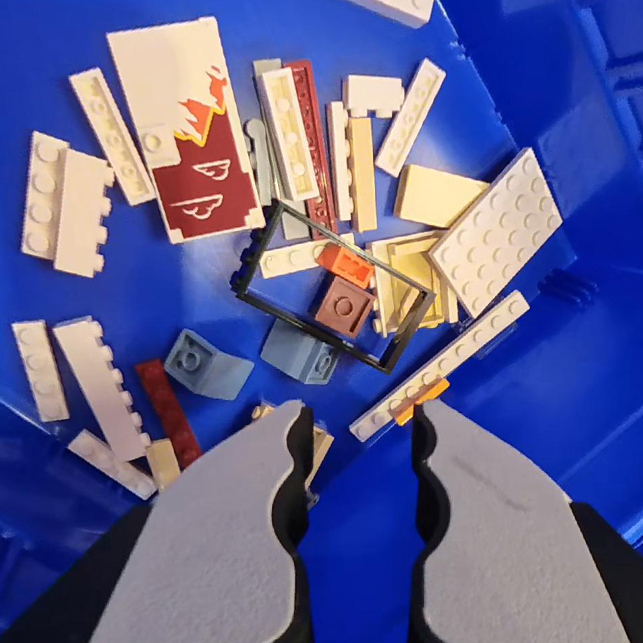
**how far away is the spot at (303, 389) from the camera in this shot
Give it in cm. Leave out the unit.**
20.5

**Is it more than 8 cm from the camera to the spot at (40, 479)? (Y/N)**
Y

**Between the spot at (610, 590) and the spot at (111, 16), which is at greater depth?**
spot at (111, 16)

